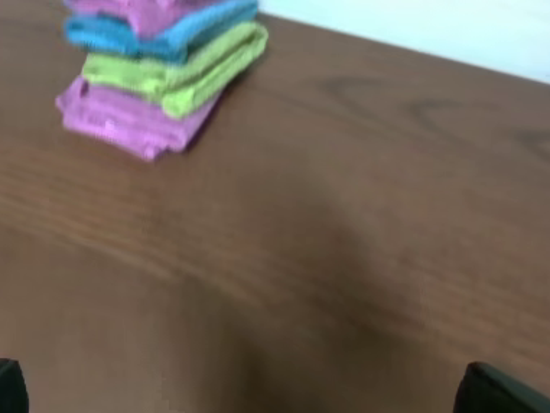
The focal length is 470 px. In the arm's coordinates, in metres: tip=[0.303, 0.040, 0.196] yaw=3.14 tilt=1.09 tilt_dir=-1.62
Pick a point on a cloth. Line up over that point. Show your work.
Cloth: at (100, 32)
Going straight down, the gripper lands: below the picture
Offset right in the picture ≈ -0.098 m
Offset up in the picture ≈ 0.312 m
Picture right, in the arm's axes = (cos(yaw), sin(yaw)) = (cos(3.14), sin(3.14)) = (-1.000, 0.002)
Picture up, in the arm's axes = (-sin(yaw), cos(yaw)) = (-0.002, -1.000)
Move = offset right × picture right + offset up × picture up = -0.098 × (-1.000, 0.002) + 0.312 × (-0.002, -1.000) = (0.097, -0.312) m
Goal = tip + move = (0.303, 0.040) + (0.097, -0.312) = (0.400, -0.272) m
Length of the move = √(0.097² + (-0.312)²) = 0.327 m
Lined up already (within 0.02 m)? 0.327 ≥ 0.02, so no
